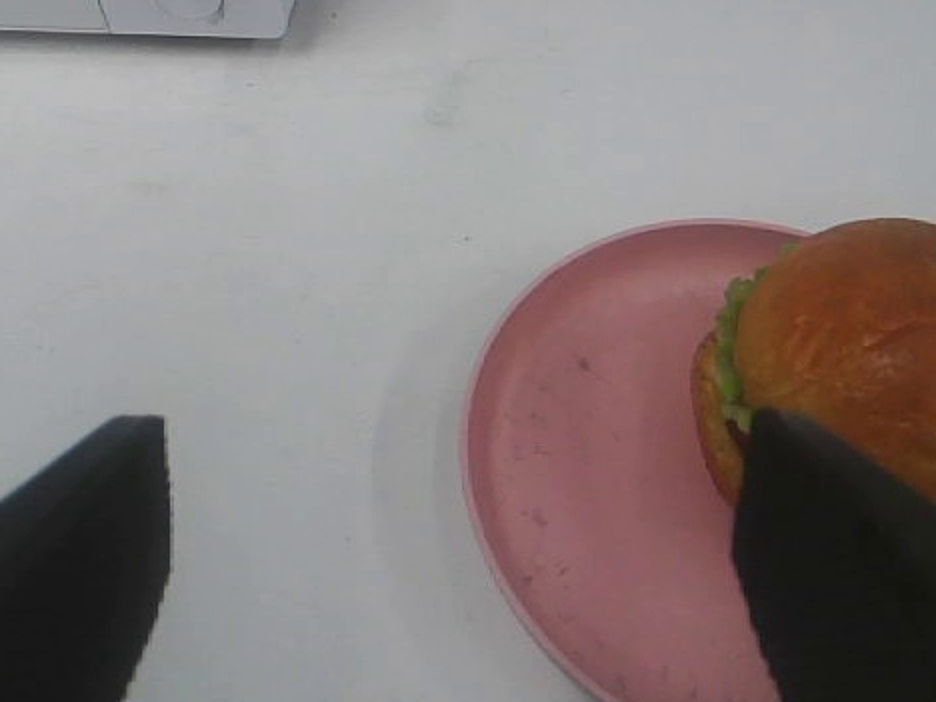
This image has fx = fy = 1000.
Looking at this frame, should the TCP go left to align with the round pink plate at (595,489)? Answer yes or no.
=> no
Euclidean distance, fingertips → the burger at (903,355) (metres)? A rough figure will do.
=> 0.20 m
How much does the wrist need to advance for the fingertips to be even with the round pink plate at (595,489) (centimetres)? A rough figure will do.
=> 21 cm
